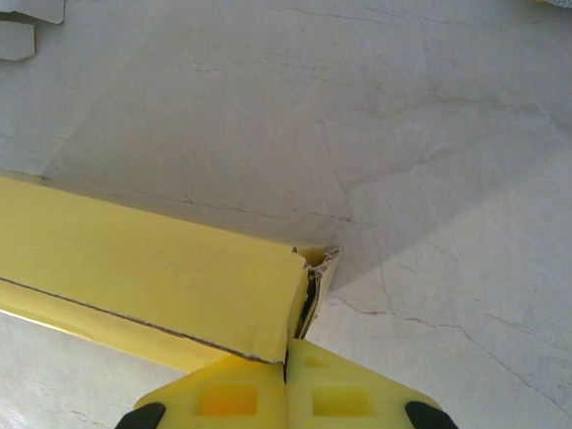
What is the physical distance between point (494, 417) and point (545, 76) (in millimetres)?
181

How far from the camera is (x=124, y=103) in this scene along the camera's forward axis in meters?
0.245

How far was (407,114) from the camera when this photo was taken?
0.214 m

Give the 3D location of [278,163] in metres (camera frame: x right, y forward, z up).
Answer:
(-0.004, 0.227, 0.029)

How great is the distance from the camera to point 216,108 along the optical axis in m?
0.234

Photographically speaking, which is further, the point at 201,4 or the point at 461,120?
the point at 201,4

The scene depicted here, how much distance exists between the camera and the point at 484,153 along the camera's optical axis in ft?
0.679

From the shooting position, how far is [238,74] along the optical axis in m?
0.231

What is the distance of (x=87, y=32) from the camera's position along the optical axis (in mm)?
249

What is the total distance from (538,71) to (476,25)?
0.132 feet

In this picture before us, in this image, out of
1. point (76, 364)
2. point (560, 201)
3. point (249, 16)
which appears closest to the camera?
point (560, 201)

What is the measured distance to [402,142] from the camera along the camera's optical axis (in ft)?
0.704

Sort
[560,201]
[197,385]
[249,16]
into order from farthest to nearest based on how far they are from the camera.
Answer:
[249,16]
[560,201]
[197,385]

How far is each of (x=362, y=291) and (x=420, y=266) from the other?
34 mm

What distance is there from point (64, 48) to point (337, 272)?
8.99 inches

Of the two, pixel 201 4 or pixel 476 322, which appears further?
pixel 201 4

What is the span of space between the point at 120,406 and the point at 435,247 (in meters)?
0.221

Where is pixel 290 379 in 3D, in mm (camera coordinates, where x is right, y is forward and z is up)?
(1, 71, -30)

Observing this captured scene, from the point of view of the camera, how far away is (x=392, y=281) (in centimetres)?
21.7

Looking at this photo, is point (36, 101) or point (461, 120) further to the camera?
point (36, 101)

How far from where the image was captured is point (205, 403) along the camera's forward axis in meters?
0.069

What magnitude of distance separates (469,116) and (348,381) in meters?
0.182

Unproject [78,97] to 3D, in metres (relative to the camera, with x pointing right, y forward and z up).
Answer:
(-0.136, 0.251, 0.077)
